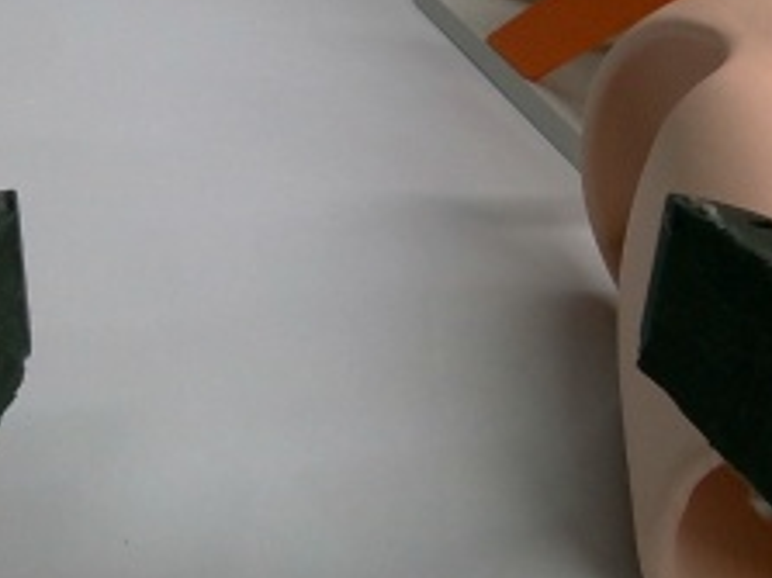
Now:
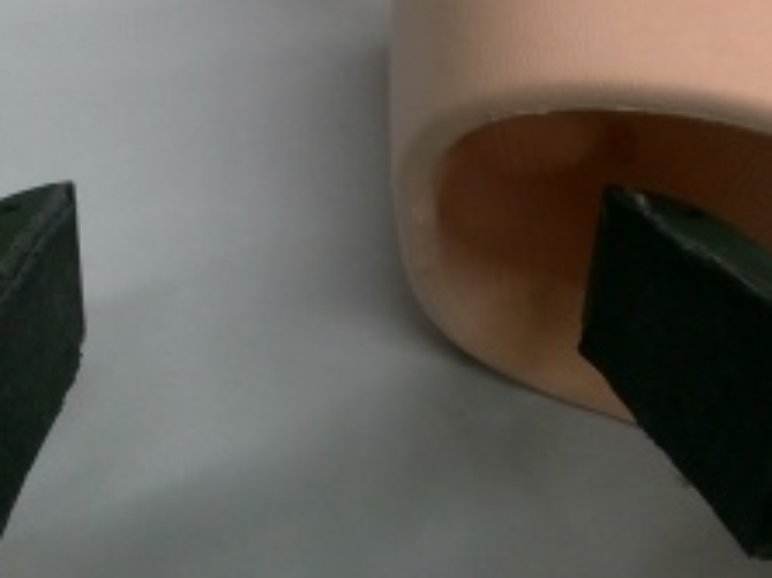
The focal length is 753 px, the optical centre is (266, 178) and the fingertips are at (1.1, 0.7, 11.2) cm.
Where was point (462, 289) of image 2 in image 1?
out of view
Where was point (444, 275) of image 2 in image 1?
[676, 566]
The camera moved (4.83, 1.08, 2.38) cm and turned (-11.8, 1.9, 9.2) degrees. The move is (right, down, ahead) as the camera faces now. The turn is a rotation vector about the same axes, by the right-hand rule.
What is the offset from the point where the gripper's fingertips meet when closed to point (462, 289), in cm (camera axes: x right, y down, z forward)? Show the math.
Same point in image 1: out of view, so can't triangulate
Depth by eye ≈ 13.0 cm
Right of the camera = (x - centre x) × depth / focal length = (462 - 266) × 13.0 / 753 = 3.4 cm
Down from the camera = (y - centre y) × depth / focal length = (289 - 178) × 13.0 / 753 = 1.9 cm
Offset = (right, down, depth) - fingertips = (3.4, 1.9, 13.0) - (1.1, 0.7, 11.2) = (2.3, 1.2, 1.8) cm
Between the fingers? maybe
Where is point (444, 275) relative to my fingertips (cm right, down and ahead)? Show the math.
Same point in image 1: (676, 566)
Lens distortion: small
Corrected for the turn = (676, 566) rotated by (11.8, -1.9, -9.2) degrees = (657, 322)
Parallax in x = 657 - 444 = 213 px
Pixels from centre = 657 - 266 = 391 px
Depth = (focal length × move right - pixels from centre × move ahead) / parallax = (753 × 4.83 - 391 × 2.38) / 213 = (3636.99 - 930.58) / 213 = 2706.41 / 213 = 12.7 cm
Right of the camera = (x - centre x) × depth / focal length = (444 - 266) × 12.7 / 753 = 3.0 cm
Down from the camera = (y - centre y) × depth / focal length = (275 - 178) × 12.7 / 753 = 1.6 cm
Offset = (right, down, depth) - fingertips = (3.0, 1.6, 12.7) - (1.1, 0.7, 11.2) = (1.9, 0.9, 1.5) cm
Between the fingers? maybe
